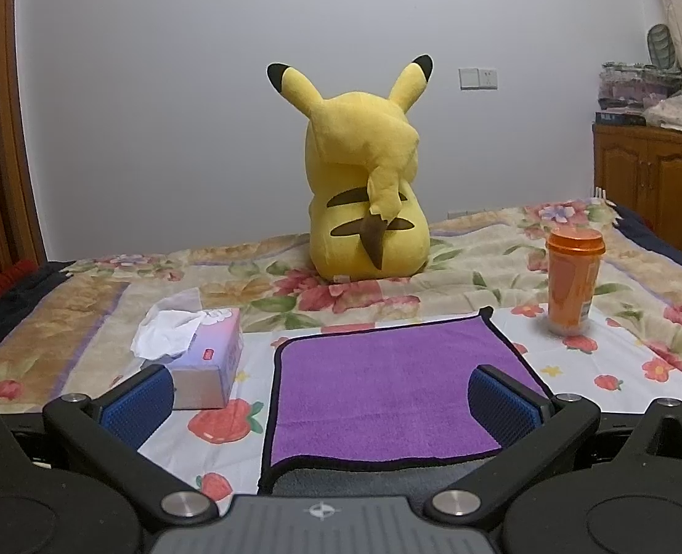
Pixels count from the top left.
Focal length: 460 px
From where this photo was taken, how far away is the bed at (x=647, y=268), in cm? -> 78.6 cm.
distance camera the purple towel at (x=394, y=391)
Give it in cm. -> 48.4 cm.
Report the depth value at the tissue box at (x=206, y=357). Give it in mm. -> 465 mm.
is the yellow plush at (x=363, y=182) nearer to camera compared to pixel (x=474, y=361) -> No.
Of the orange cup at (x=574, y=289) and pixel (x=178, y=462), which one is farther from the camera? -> The orange cup at (x=574, y=289).
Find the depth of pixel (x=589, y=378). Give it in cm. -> 46.2 cm.
